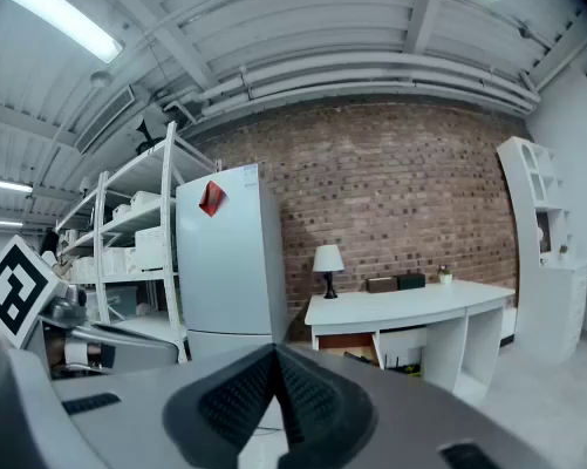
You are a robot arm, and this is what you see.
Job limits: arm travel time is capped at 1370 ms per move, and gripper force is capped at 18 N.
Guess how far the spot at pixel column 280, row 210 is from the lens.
1.44 metres

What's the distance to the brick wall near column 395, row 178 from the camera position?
1.35 metres

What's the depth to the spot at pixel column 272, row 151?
1.53 metres

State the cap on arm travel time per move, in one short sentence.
The arm travel time is capped at 1370 ms per move.

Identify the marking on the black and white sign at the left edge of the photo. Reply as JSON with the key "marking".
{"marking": "question mark"}

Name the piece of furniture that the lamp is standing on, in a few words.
the white desk

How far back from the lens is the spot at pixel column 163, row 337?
0.82 metres

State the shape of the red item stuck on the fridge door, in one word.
diamond

